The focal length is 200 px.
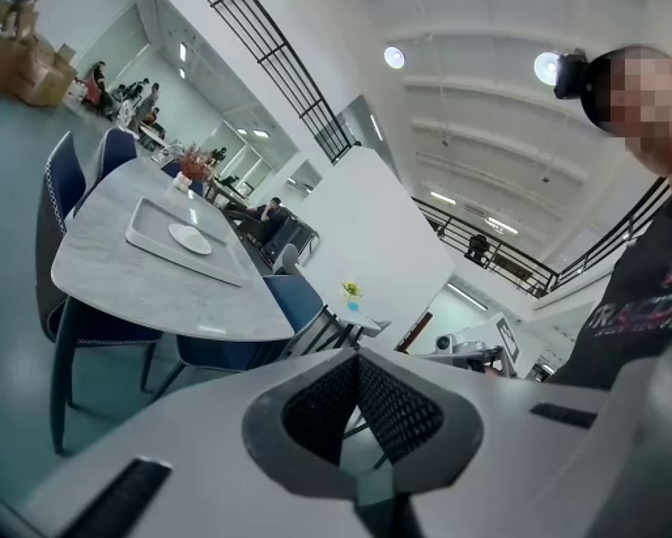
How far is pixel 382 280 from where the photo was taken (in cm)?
323.4

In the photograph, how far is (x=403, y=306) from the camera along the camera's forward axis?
3.009m

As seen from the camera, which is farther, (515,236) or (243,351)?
(515,236)

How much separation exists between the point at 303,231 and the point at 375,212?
56.11 inches

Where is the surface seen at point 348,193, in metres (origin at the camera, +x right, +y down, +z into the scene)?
(0.255, -1.635, 4.042)

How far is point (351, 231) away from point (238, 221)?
2.033 metres

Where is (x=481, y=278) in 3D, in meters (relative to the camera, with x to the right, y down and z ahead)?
(3.630, 0.306, 4.220)

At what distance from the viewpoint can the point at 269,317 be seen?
0.607m

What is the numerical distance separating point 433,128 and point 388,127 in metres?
1.270

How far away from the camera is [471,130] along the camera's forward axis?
3570mm

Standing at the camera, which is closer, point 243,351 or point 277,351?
point 277,351

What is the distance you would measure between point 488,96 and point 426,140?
2299mm

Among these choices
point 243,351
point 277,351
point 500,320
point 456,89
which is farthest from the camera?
point 456,89

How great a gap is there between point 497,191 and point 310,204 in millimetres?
5244

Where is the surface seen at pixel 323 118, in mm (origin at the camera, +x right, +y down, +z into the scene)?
(-352, -3499, 3856)

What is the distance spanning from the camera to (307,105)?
11.453ft

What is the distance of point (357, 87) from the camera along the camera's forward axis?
363.7 centimetres

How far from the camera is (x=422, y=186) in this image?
647.2 centimetres

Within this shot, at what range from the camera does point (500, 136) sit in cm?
318.2

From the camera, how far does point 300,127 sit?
3734mm

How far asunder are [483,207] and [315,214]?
5.136 m

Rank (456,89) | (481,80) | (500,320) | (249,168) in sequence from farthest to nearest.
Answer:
1. (249,168)
2. (456,89)
3. (481,80)
4. (500,320)

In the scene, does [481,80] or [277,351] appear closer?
[277,351]
